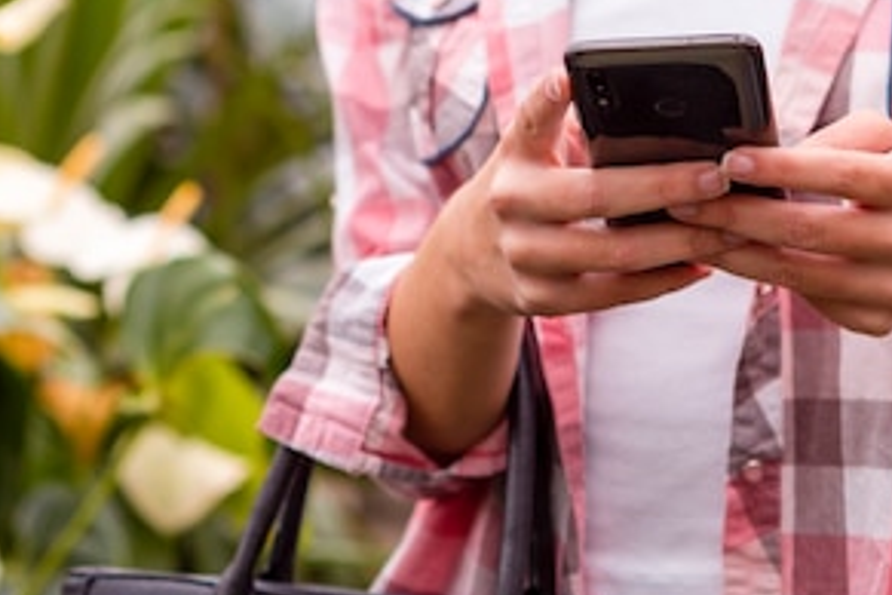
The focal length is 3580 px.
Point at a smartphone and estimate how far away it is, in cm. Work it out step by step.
Position in the image: (669, 99)
Opposite edges: (571, 96), (767, 102)
Size in pixels = √((767 − 571)² + (102 − 96)²) = 196 px
Physical size ≈ 7.3 cm
Distance = focal length × physical size ÷ size in pixels = 3580 × 7.3 ÷ 196 = 133.3 cm
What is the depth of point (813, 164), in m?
1.341
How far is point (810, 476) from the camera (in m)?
1.516
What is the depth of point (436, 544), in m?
1.643
